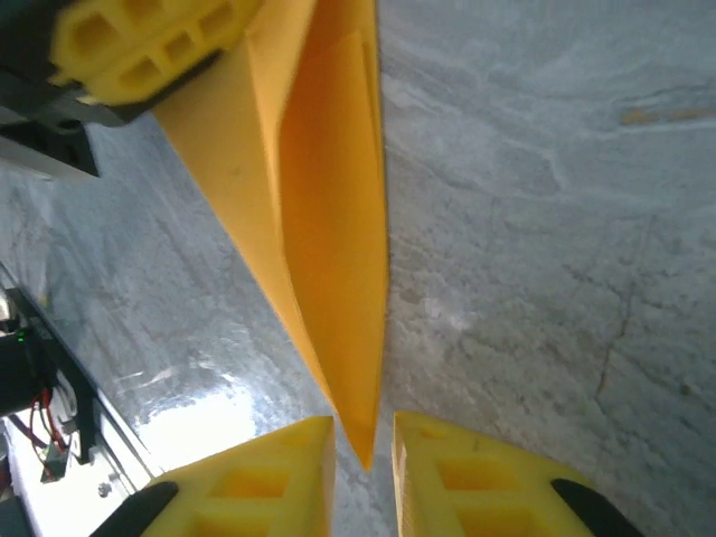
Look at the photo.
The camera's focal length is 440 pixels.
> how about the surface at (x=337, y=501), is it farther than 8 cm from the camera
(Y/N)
Y
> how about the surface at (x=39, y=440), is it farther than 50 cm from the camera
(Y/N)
N
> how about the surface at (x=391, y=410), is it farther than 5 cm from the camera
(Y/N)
Y
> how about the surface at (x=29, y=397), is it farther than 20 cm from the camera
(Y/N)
Y
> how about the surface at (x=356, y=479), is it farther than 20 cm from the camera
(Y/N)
N
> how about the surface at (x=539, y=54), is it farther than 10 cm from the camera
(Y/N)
N
